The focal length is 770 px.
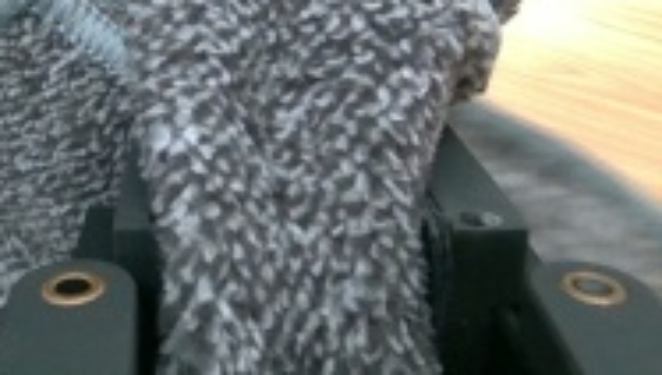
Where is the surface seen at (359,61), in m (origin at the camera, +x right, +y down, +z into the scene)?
(0.003, -0.014, 0.085)

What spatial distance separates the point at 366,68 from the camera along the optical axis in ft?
0.277

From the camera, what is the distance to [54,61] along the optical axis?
0.405 feet

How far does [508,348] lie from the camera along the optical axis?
7.8 centimetres

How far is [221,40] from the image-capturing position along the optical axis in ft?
0.277

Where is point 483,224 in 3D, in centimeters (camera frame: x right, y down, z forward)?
(1.5, 0.3, 7.9)

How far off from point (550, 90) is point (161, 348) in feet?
1.035

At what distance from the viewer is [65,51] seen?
0.125 m

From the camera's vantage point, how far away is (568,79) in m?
0.366

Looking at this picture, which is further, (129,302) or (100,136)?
(100,136)

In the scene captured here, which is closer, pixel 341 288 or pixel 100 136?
pixel 341 288

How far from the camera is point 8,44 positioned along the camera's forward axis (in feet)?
0.418

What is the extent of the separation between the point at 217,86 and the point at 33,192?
3.6 cm

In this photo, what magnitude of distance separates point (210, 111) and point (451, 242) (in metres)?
0.028

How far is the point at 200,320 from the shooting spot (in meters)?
0.072

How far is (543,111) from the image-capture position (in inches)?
13.78

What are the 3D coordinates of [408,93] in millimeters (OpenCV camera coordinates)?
(8, -10, 84)

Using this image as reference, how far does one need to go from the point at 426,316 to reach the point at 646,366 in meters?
0.021

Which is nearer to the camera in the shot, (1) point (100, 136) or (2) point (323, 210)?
(2) point (323, 210)
